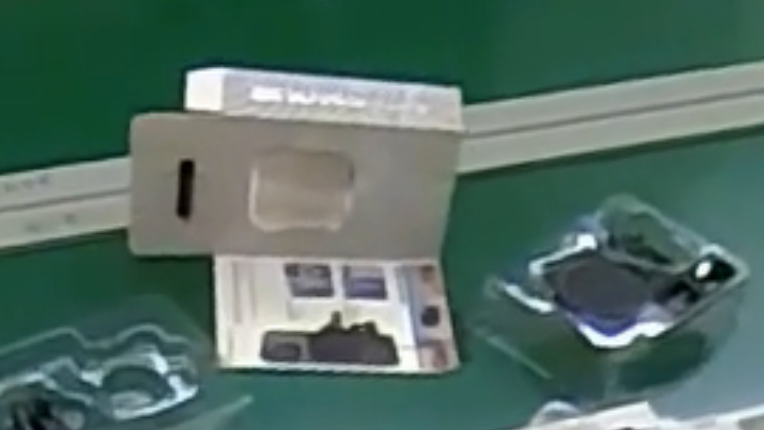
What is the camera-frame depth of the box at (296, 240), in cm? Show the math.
Edge pixels: (128, 214), (451, 214)
Real span parallel to the image plane ≈ 21.7 cm
Span in pixels = 451 - 128 = 323 px
Focal length ≈ 1630 px
Depth = focal length × real span / span in pixels = 1630 × 21.7 / 323 = 109.5 cm
